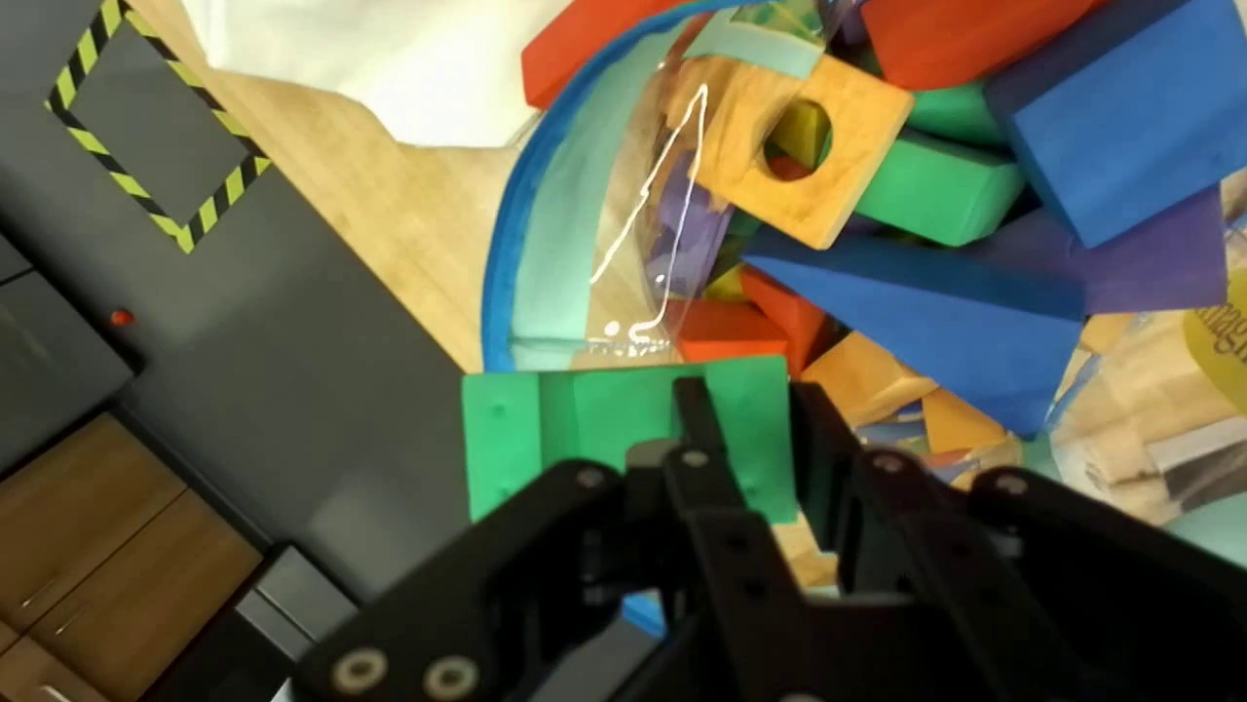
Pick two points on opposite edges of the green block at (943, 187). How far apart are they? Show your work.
Real size ≈ 4.2 cm
Endpoints: (925, 237), (959, 145)
Size in the image = √((959 − 925)² + (237 − 145)²) = 98 px
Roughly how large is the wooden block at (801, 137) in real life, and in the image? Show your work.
Real size ≈ 7.6 cm
Endpoints: (725, 94), (871, 177)
Size in the image = √((871 − 725)² + (177 − 94)²) = 168 px
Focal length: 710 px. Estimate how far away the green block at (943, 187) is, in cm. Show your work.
Depth = focal length × real size / size in the image = 710 × 4.2 / 98 = 30.4 cm
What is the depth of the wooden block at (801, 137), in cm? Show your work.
Depth = focal length × real size / size in the image = 710 × 7.6 / 168 = 32.1 cm
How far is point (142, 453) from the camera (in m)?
2.264
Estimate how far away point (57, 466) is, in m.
2.057
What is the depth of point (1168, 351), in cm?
43.3
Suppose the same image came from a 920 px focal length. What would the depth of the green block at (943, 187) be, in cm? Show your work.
Depth = focal length × real size / size in the image = 920 × 4.2 / 98 = 39.4 cm
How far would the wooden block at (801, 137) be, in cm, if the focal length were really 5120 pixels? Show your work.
Depth = focal length × real size / size in the image = 5120 × 7.6 / 168 = 231.6 cm
